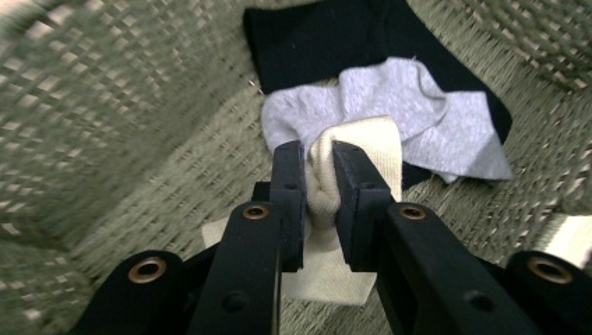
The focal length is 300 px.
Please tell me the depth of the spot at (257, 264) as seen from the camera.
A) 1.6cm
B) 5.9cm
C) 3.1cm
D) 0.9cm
B
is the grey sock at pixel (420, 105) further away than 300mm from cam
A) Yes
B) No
B
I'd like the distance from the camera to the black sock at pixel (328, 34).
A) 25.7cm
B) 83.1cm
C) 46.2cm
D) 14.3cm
A
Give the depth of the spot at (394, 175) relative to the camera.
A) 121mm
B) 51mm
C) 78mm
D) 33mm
A
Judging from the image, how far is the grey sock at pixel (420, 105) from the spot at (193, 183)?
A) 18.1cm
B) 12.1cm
A
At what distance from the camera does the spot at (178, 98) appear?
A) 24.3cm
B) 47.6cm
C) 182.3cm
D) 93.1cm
A
